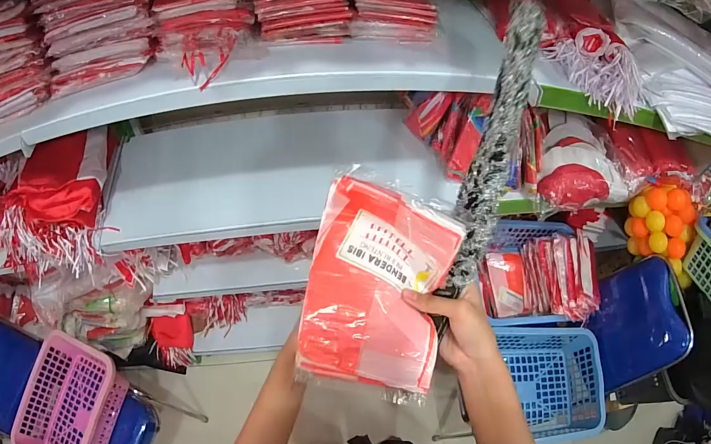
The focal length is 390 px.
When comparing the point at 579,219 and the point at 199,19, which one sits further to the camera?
the point at 579,219

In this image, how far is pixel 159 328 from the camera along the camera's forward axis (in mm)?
1249

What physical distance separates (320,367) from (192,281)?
86.4 centimetres

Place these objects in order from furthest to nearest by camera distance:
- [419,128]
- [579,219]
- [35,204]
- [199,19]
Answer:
[579,219], [419,128], [35,204], [199,19]

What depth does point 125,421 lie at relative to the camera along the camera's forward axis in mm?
850

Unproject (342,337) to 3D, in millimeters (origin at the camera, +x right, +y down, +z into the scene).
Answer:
(-13, 110, 362)

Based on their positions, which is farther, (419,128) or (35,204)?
(419,128)

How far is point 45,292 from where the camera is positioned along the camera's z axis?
99.0cm

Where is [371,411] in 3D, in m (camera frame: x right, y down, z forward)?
(0.062, 0.697, 1.315)

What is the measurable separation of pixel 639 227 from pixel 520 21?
2.779 ft

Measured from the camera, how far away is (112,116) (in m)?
0.524

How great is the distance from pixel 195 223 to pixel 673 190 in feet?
3.991

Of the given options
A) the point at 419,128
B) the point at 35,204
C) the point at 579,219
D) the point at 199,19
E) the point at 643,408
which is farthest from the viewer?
the point at 643,408

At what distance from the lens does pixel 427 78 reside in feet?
1.878

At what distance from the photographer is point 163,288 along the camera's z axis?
1.079 metres

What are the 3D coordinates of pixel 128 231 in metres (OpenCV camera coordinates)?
(-0.506, 0.010, 0.766)

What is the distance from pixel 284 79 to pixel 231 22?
129 mm

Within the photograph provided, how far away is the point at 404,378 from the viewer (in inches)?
13.89

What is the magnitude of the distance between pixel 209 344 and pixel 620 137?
5.058 feet

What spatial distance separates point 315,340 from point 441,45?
0.523m

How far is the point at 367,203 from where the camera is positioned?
37.2cm

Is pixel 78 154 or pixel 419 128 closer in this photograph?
pixel 78 154

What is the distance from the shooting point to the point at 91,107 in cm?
50.2
